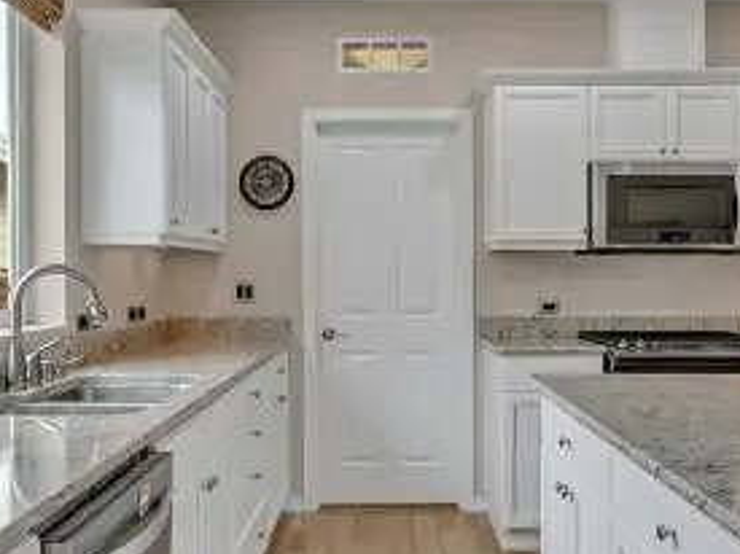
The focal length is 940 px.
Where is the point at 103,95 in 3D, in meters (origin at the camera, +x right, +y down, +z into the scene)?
(-0.99, -0.67, 3.48)

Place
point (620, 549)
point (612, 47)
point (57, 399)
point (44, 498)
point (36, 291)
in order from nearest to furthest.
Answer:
1. point (44, 498)
2. point (620, 549)
3. point (57, 399)
4. point (36, 291)
5. point (612, 47)

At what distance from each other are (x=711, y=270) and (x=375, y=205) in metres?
1.77

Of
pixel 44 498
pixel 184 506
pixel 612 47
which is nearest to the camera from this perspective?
pixel 44 498

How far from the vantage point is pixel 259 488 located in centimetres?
357

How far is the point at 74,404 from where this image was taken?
2.52 m

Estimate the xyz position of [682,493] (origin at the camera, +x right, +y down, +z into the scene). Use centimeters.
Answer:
(46, 32, 138)

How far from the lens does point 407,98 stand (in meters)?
4.92

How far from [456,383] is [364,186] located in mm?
1144

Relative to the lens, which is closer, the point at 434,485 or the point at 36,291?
the point at 36,291

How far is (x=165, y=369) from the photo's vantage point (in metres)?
3.12

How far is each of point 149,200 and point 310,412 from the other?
6.00 ft

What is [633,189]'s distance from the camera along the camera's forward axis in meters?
4.48

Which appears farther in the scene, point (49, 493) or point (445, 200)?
point (445, 200)

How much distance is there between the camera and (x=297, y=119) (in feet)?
16.2

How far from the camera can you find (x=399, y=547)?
13.8ft

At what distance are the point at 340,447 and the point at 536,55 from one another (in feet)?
7.53

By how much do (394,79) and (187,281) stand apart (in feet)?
4.94

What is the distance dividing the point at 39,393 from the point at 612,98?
3061mm

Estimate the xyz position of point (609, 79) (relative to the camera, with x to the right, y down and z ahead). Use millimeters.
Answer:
(1126, -926, 4506)

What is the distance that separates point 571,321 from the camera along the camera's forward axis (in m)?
4.87

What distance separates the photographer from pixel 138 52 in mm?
3486

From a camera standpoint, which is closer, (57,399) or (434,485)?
(57,399)
